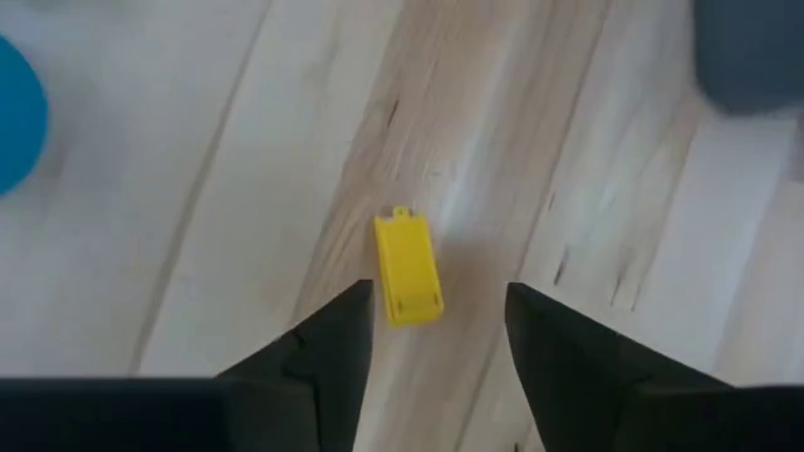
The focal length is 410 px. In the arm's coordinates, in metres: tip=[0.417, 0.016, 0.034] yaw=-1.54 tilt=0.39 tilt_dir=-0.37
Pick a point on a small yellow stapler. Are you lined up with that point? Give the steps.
Small yellow stapler: at (407, 266)
Spot straight below the gripper: (422, 285)
Offset right in the image ~ -0.005 m
Offset up in the image ~ 0.005 m
Image right, in the arm's axes = (cos(yaw), sin(yaw)) = (cos(-1.54), sin(-1.54)) = (0.031, -1.000)
Image up, in the arm's axes = (-sin(yaw), cos(yaw)) = (1.000, 0.031)
Move = offset right * image right + offset up * image up = -0.005 * (0.031, -1.000) + 0.005 * (1.000, 0.031) = (0.005, 0.005) m
New position = tip + move = (0.417, 0.016) + (0.005, 0.005) = (0.422, 0.021) m
Length of the move = sqrt(0.005**2 + 0.005**2) = 0.007 m
Lined up (within 0.02 m)? 0.007 < 0.02, so yes
